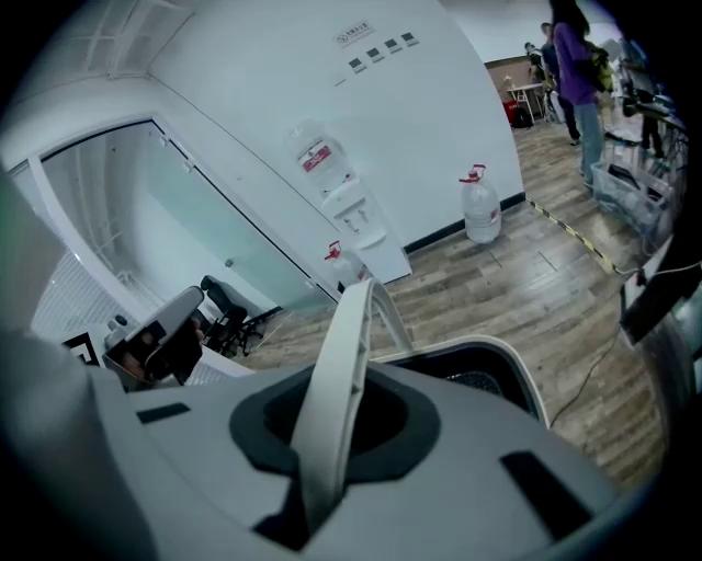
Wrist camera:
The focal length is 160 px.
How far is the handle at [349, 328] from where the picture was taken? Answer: 9.3 centimetres
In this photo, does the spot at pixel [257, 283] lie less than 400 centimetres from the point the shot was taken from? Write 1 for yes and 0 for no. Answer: 1
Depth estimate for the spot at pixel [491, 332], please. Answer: 67.3 centimetres
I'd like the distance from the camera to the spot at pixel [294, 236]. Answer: 139.1 centimetres
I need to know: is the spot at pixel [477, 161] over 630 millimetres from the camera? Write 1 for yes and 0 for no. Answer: 1
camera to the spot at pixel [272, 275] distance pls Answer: 150.9 centimetres
